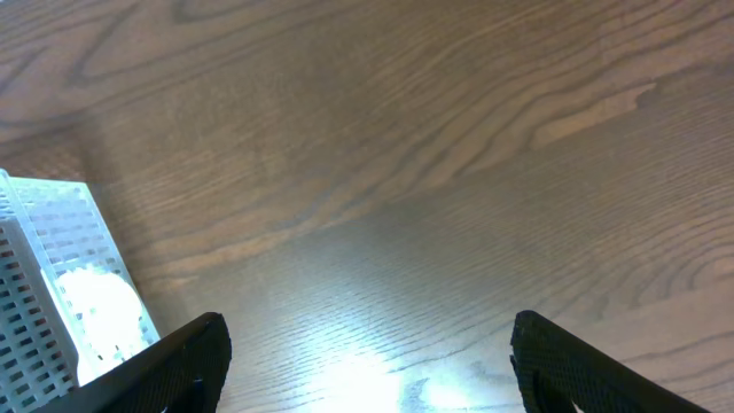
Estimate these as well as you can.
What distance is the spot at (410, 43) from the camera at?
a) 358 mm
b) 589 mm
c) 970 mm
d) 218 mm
a
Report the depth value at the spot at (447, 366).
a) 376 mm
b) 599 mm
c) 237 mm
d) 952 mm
a
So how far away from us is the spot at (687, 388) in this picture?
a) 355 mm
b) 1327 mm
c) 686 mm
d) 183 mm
a
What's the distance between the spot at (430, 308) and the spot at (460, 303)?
30 mm.
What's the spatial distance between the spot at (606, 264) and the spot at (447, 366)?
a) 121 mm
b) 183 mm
b
